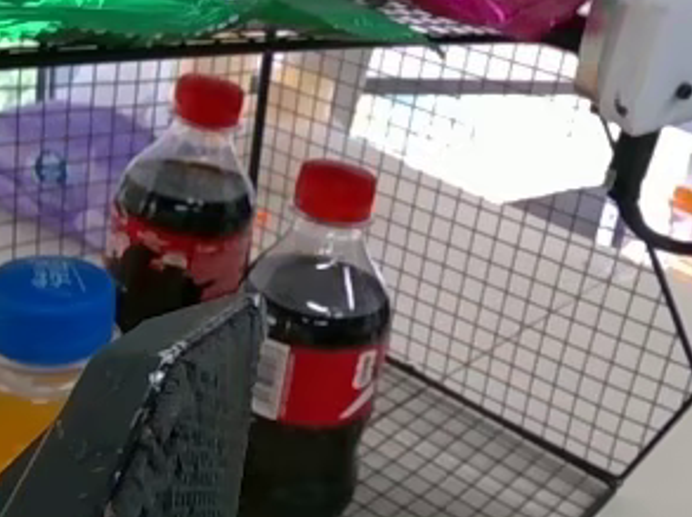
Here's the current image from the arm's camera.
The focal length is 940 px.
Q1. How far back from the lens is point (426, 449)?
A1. 45.2 cm

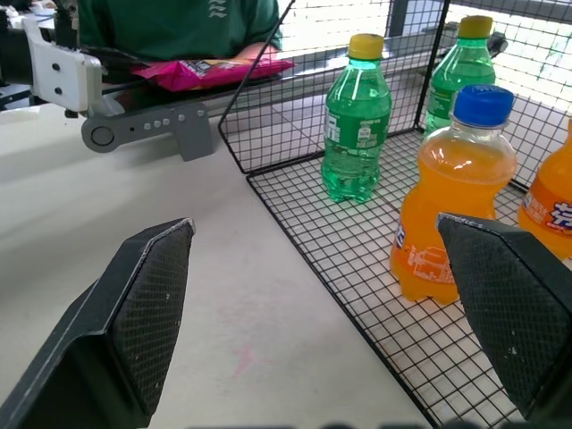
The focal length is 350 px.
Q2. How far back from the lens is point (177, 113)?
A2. 39.6 cm

